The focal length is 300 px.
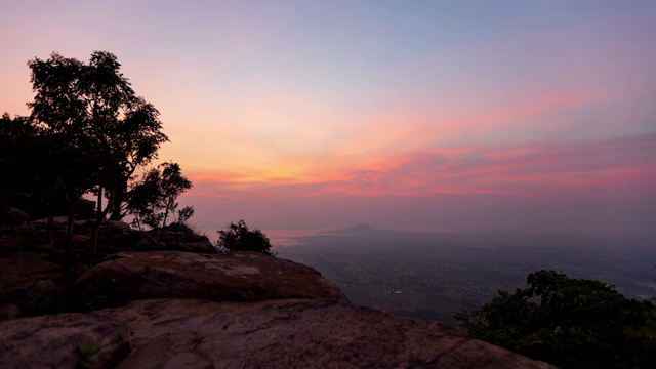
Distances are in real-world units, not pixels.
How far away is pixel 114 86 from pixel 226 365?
1193 inches

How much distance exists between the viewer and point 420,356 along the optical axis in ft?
14.7

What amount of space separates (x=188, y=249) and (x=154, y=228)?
1410 centimetres

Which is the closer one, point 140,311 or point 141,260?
point 140,311

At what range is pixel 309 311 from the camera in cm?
648

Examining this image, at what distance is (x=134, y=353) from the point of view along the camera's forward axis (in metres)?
5.71

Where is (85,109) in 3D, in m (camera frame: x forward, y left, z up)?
(25.50, 20.34, 6.32)

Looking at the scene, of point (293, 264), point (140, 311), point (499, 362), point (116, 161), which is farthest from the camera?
point (116, 161)

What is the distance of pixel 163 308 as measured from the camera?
8.39 meters

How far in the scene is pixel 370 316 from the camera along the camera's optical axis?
235 inches

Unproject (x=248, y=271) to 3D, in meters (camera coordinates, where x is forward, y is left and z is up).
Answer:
(12.41, 3.24, -3.54)

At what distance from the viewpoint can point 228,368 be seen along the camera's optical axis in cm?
473

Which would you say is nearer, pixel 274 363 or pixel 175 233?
pixel 274 363

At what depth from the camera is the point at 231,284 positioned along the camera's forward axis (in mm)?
10219

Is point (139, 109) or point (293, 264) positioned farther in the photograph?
point (139, 109)

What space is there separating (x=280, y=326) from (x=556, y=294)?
6.02 metres

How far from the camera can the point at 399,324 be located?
220 inches

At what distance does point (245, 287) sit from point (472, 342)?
24.6 feet

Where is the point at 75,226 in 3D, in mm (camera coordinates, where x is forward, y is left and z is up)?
(36156, 30057, -4938)

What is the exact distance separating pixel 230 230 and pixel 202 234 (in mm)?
10811

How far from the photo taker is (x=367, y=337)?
5.16m

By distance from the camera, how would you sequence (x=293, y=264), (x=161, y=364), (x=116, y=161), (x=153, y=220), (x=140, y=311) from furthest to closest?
(x=153, y=220)
(x=116, y=161)
(x=293, y=264)
(x=140, y=311)
(x=161, y=364)

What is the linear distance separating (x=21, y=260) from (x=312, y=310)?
25.6 meters
